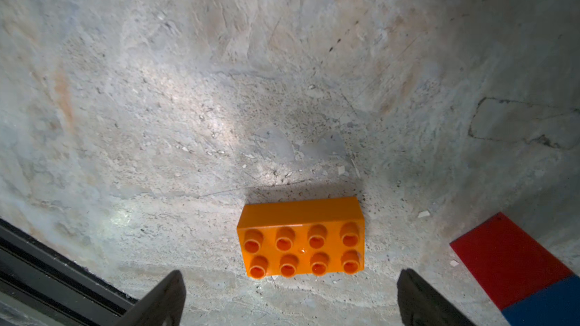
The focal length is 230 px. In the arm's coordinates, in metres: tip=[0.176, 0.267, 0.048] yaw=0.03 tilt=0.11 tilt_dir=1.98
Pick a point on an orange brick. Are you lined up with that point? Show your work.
Orange brick: at (297, 236)
Spot straight below the gripper: (290, 241)
Error right in the picture ≈ 0.004 m
Error up in the picture ≈ 0.000 m
Picture right, in the arm's axes = (cos(yaw), sin(yaw)) = (cos(0.03), sin(0.03)) = (1.000, 0.030)
Picture up, in the arm's axes = (-sin(yaw), cos(yaw)) = (-0.030, 1.000)
Move = error right · picture right + error up · picture up = 0.004 · (1.000, 0.030) + 0.000 · (-0.030, 1.000) = (0.004, 0.000) m
Target = tip + move = (0.176, 0.267) + (0.004, 0.000) = (0.180, 0.267) m
Distance to move = √(0.004² + 0.000²) = 0.004 m
Lined up (within 0.02 m)? 0.004 < 0.02, so yes
